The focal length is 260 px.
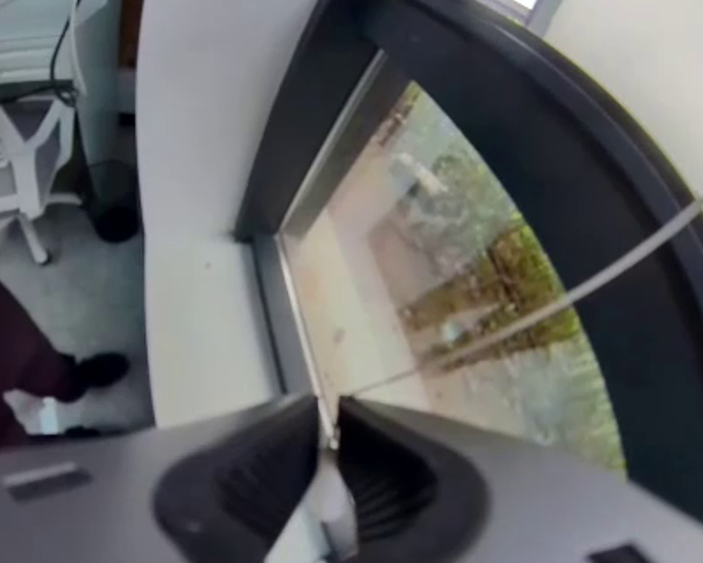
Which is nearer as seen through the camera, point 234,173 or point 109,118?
point 234,173

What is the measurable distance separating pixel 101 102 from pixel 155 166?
2.941 feet

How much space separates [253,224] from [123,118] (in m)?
1.293

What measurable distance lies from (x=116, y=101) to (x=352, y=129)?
4.706 ft

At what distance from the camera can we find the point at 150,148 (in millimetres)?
394

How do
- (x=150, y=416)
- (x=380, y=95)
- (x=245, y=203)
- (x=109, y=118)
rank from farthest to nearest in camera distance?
(x=109, y=118) → (x=150, y=416) → (x=245, y=203) → (x=380, y=95)

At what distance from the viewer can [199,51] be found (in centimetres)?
28.4

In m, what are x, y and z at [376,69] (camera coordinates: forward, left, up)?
(0.386, -0.052, 0.369)

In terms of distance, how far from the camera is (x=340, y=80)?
39.0 cm

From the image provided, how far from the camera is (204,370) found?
550mm

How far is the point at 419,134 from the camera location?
555 millimetres

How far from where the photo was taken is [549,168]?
15.3 centimetres

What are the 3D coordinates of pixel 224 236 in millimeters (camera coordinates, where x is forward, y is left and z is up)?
(722, 378, 133)

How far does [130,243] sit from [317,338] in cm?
91.4

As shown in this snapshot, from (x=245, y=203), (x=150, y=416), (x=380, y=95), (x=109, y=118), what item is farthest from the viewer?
(x=109, y=118)

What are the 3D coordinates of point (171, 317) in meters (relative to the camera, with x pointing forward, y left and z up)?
(0.558, 0.438, -0.093)

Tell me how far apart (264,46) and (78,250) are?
1.103 meters

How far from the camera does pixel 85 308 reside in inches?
27.80

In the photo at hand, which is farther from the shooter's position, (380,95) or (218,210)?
(218,210)

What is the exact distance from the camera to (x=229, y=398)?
55.0cm

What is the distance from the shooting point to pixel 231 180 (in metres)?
0.556

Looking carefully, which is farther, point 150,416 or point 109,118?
point 109,118

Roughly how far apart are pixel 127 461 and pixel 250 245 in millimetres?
769
